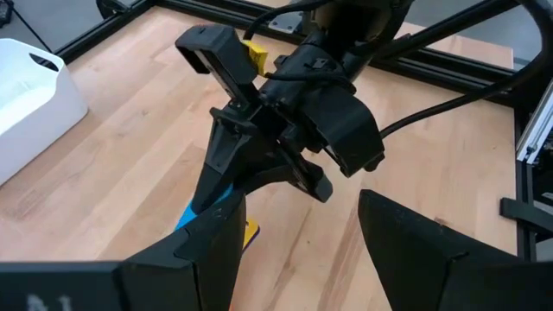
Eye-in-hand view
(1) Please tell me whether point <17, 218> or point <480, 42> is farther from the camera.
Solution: point <480, 42>
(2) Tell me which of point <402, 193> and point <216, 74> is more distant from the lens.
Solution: point <402, 193>
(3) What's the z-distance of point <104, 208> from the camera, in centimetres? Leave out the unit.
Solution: 33.4
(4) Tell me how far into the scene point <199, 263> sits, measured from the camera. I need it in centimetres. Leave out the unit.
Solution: 6.0
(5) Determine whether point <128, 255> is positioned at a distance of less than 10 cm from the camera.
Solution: No.
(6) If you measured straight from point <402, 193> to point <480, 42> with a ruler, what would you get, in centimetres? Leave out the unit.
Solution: 42.0
